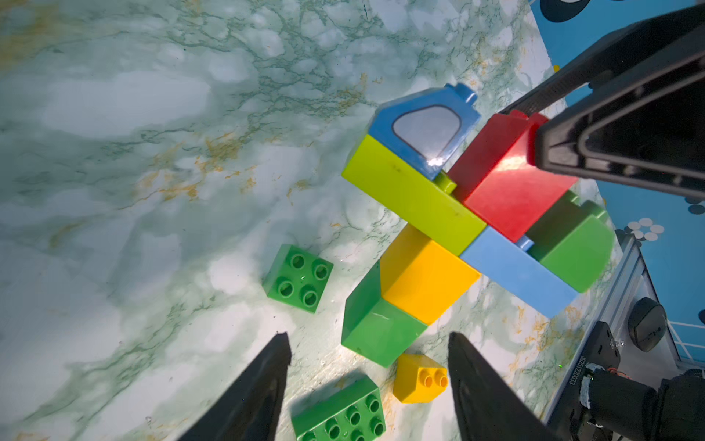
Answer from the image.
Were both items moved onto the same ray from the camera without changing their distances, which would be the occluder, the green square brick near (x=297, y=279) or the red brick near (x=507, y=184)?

the red brick

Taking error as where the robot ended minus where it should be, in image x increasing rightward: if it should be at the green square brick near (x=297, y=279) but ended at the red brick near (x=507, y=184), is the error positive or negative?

positive

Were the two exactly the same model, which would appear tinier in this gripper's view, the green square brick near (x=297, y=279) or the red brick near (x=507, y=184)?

the green square brick

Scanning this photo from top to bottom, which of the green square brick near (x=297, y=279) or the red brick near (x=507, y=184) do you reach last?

the green square brick

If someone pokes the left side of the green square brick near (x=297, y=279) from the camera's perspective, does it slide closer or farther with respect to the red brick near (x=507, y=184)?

closer

